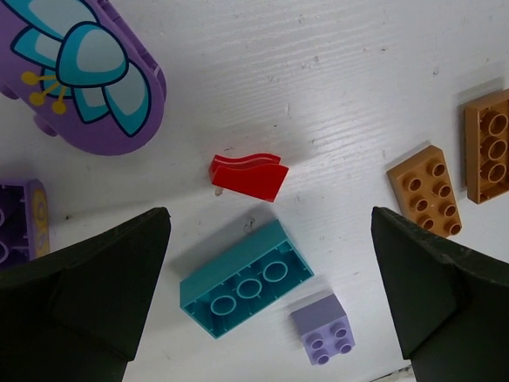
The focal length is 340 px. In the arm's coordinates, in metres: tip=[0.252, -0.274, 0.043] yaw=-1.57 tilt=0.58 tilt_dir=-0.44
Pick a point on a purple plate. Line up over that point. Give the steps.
Purple plate: at (76, 64)
Going straight down, the gripper lands at: (260, 200)
Gap right in the image ≈ -0.063 m
Gap up in the image ≈ 0.064 m
Image right, in the arm's axes = (cos(yaw), sin(yaw)) = (cos(-1.57), sin(-1.57)) = (0.001, -1.000)
Image up, in the arm's axes = (-sin(yaw), cos(yaw)) = (1.000, 0.001)
Move = gap right · image right + gap up · image up = -0.063 · (0.001, -1.000) + 0.064 · (1.000, 0.001) = (0.064, 0.063) m
Goal = tip + move = (0.252, -0.274) + (0.064, 0.063) = (0.316, -0.211) m
Length of the move = √(0.064² + 0.063²) = 0.090 m
Lined up before the move (within 0.02 m)? 0.090 ≥ 0.02, so no
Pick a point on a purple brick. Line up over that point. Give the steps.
Purple brick: at (322, 324)
Going straight down, the gripper lands at: (260, 200)
Gap right in the image ≈ 0.037 m
Gap up in the image ≈ -0.090 m
Image right, in the arm's axes = (cos(yaw), sin(yaw)) = (cos(-1.57), sin(-1.57)) = (0.001, -1.000)
Image up, in the arm's axes = (-sin(yaw), cos(yaw)) = (1.000, 0.001)
Move = gap right · image right + gap up · image up = 0.037 · (0.001, -1.000) + (-0.090) · (1.000, 0.001) = (-0.090, -0.037) m
Goal = tip + move = (0.252, -0.274) + (-0.090, -0.037) = (0.162, -0.311) m
Length of the move = √((-0.090)² + (-0.037)²) = 0.097 m
Lined up before the move (within 0.02 m)? 0.097 ≥ 0.02, so no
